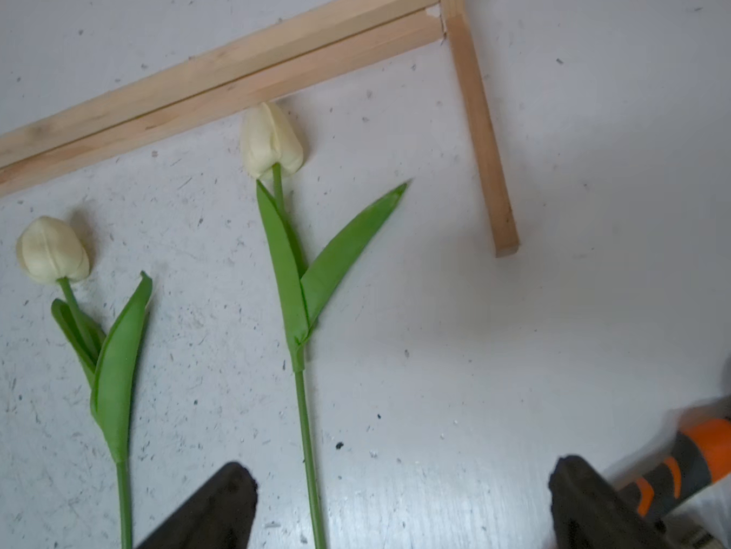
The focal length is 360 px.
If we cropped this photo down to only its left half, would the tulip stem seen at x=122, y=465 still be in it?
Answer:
yes
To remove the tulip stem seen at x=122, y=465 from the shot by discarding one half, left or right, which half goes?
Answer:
left
